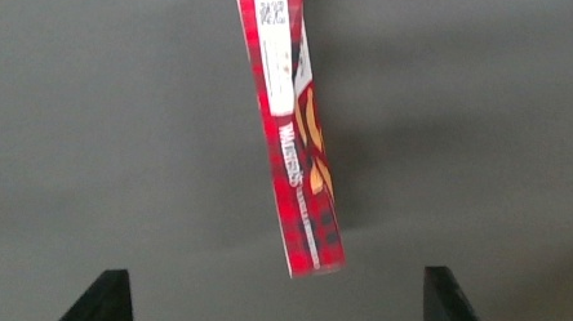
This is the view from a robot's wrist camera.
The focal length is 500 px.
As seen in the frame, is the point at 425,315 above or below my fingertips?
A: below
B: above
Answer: A
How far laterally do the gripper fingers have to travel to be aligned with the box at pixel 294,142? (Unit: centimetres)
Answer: 0.3 centimeters to the right.
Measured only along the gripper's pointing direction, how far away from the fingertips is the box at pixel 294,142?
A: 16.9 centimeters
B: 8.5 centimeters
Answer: A
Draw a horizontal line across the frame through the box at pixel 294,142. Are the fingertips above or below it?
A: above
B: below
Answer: B
